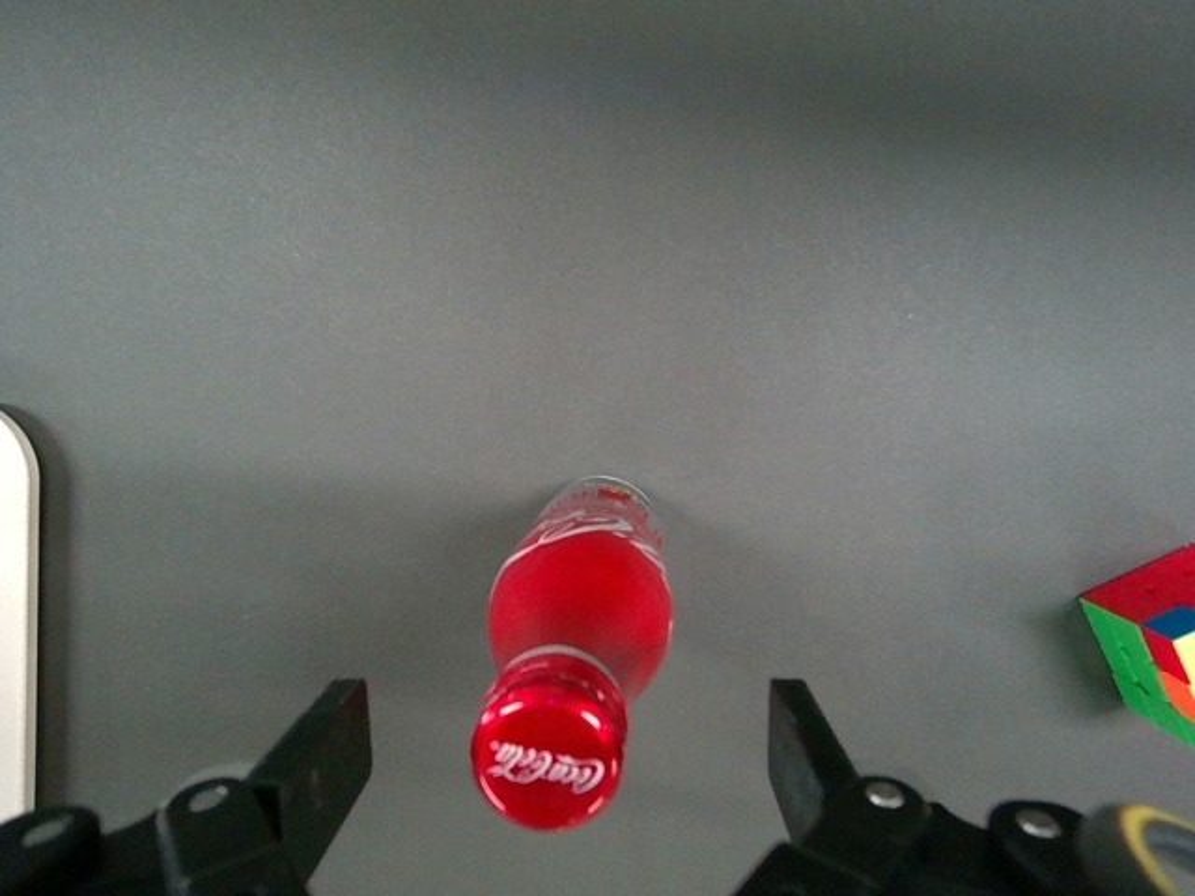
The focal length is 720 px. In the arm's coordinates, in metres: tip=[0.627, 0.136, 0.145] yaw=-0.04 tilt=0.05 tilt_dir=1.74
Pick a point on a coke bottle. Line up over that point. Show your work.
Coke bottle: at (570, 643)
Spot straight below the gripper: (560, 696)
Error right in the image: about 0.003 m
Error up in the image: about 0.011 m
Image right, in the arm's axes = (cos(yaw), sin(yaw)) = (cos(-0.04), sin(-0.04)) = (0.999, -0.040)
Image up, in the arm's axes = (-sin(yaw), cos(yaw)) = (0.040, 0.999)
Move = error right * image right + error up * image up = 0.003 * (0.999, -0.040) + 0.011 * (0.040, 0.999) = (0.003, 0.011) m
New position = tip + move = (0.627, 0.136) + (0.003, 0.011) = (0.630, 0.147) m
Distance to move = sqrt(0.003^2 + 0.011^2) = 0.011 m
Lined up already (within 0.02 m)? 0.011 < 0.02, so yes
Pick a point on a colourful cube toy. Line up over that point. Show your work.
Colourful cube toy: at (1151, 635)
Spot straight below the gripper: (560, 696)
Error right in the image: about 0.214 m
Error up in the image: about -0.031 m, ignoring height (the point only appears above the landing spot because of the viewpoint)
Image right, in the arm's axes = (cos(yaw), sin(yaw)) = (cos(-0.04), sin(-0.04)) = (0.999, -0.040)
Image up, in the arm's axes = (-sin(yaw), cos(yaw)) = (0.040, 0.999)
Move = error right * image right + error up * image up = 0.214 * (0.999, -0.040) + (-0.031) * (0.040, 0.999) = (0.213, -0.040) m
New position = tip + move = (0.627, 0.136) + (0.213, -0.040) = (0.840, 0.096) m
Distance to move = sqrt(0.213^2 + (-0.040)^2) = 0.217 m
Lined up already (within 0.02 m)? 0.217 >= 0.02, so no
